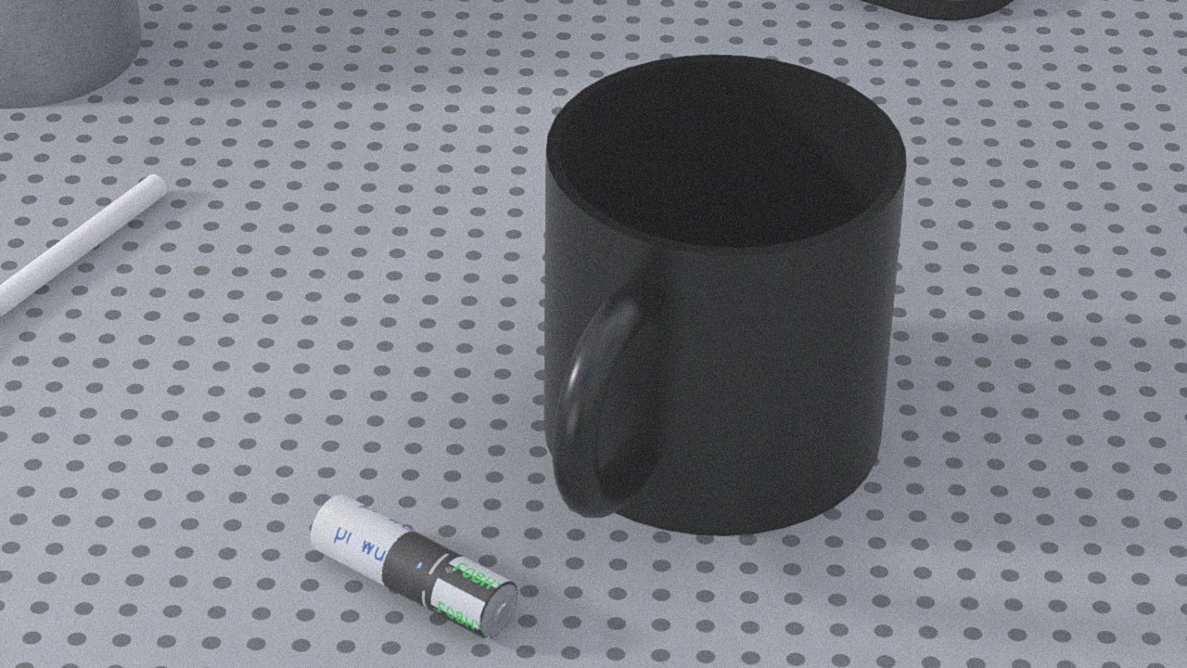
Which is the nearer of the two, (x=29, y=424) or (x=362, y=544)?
(x=362, y=544)

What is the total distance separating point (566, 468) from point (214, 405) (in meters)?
0.123

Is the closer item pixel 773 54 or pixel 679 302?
pixel 679 302

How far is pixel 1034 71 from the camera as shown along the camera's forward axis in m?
0.882

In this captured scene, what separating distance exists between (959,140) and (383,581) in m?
0.245

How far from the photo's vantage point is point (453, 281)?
31.33 inches

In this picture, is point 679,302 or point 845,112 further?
point 845,112

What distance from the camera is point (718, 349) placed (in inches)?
26.90

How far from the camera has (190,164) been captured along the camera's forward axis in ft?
2.746

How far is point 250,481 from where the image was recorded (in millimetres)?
730

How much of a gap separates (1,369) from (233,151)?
110 millimetres

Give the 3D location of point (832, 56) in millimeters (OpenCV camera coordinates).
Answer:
(69, -81, 887)

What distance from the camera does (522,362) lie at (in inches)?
30.26

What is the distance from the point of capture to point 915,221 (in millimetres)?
821

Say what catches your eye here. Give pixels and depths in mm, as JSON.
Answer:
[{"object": "battery", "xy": [414, 566], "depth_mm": 688}]

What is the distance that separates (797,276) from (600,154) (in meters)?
0.078

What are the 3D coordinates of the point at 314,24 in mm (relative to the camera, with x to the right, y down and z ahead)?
(-82, -91, 896)

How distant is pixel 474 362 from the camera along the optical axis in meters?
0.768
